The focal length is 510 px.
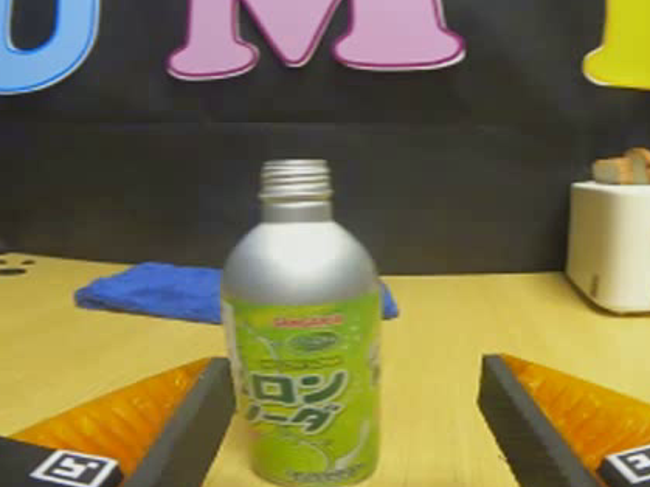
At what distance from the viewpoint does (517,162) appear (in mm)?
574

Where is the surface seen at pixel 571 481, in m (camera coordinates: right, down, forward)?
(0.045, 0.054, 0.076)

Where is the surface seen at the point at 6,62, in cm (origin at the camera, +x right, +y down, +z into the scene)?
(-47.7, -28.2, 57.3)

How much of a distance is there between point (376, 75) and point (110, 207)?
16.85 inches

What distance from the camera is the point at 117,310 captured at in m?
0.53

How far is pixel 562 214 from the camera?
591 millimetres

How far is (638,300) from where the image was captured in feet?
1.42

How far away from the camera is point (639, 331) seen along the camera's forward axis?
0.40 metres

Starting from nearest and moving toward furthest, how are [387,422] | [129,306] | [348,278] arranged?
[348,278]
[387,422]
[129,306]

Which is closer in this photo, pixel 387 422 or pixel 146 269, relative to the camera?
pixel 387 422

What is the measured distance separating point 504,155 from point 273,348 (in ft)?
1.58

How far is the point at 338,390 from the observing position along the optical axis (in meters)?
0.20

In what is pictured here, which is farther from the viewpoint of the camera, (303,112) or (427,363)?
(303,112)

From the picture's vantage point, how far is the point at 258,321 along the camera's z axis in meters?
0.19

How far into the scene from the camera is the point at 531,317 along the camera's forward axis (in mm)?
469

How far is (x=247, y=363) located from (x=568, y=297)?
44.7 centimetres

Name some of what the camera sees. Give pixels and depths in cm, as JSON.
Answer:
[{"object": "white toaster", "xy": [643, 242], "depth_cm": 42.5}]

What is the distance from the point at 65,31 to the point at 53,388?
54.4cm
